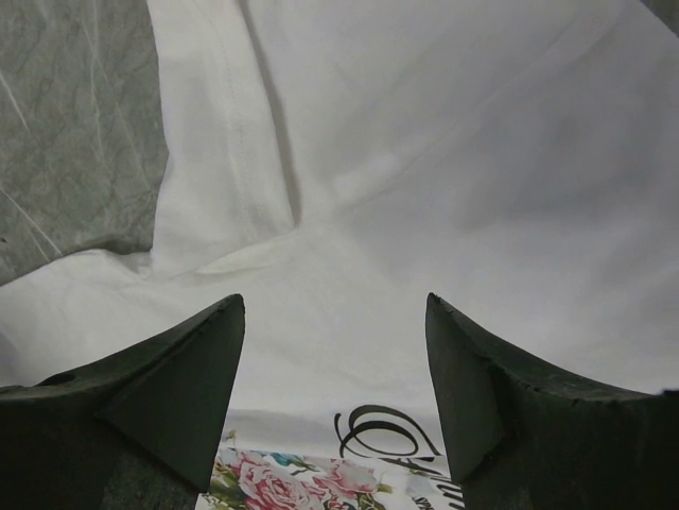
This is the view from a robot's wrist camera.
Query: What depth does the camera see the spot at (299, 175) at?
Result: The spot at (299, 175) sits about 188 mm away.
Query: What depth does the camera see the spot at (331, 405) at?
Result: The spot at (331, 405) sits about 254 mm away.
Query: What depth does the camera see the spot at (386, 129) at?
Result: The spot at (386, 129) sits about 165 mm away.
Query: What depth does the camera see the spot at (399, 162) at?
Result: The spot at (399, 162) sits about 170 mm away.
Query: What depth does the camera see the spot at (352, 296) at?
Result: The spot at (352, 296) sits about 210 mm away.
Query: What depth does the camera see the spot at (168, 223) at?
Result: The spot at (168, 223) sits about 194 mm away.
